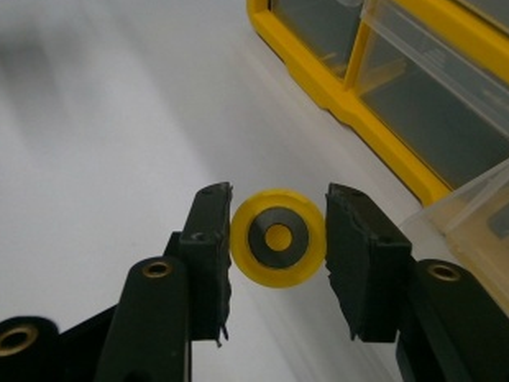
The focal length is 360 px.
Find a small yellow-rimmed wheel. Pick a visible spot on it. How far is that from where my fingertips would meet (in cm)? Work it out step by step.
Where the fingertips would meet: pixel (270, 205), depth ≈ 11.2 cm
Small yellow-rimmed wheel: pixel (278, 223), depth ≈ 8.8 cm
Ahead = object depth - fingertip depth = 8.8 - 11.2 = -2.4 cm
Right of the fingertips ≈ 0.0 cm
Down from the fingertips ≈ 0.3 cm
Total distance = √(ahead² + right² + down²) = √((-2.4)² + 0.0² + 0.3²) = 2.4 cm
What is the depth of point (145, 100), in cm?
31.0
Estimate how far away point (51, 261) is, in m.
0.237
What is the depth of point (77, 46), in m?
0.352
